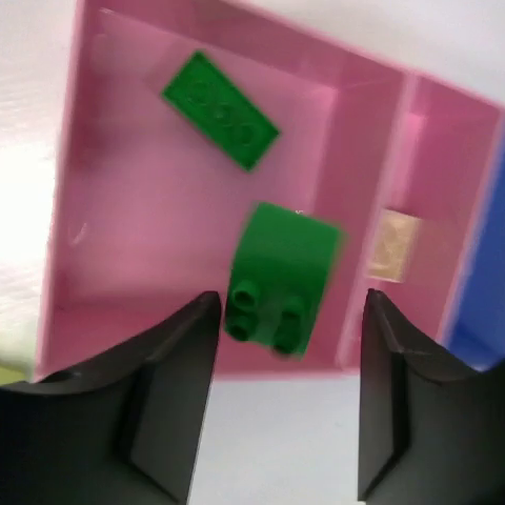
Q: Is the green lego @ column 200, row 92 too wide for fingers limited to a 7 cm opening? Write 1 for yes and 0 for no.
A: 0
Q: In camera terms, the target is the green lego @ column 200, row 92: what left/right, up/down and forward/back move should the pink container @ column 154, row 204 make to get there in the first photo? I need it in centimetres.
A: Right: 3.0 cm, up: 5.9 cm and back: 1.5 cm.
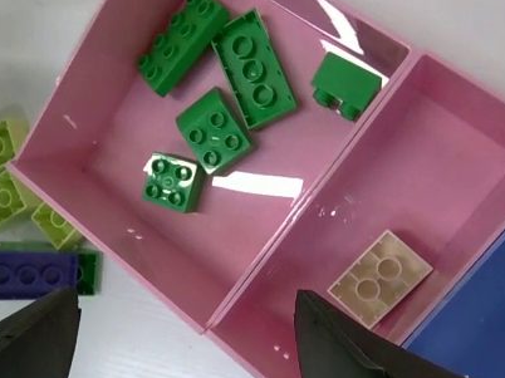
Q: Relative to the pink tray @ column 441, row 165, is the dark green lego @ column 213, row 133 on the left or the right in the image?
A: Left.
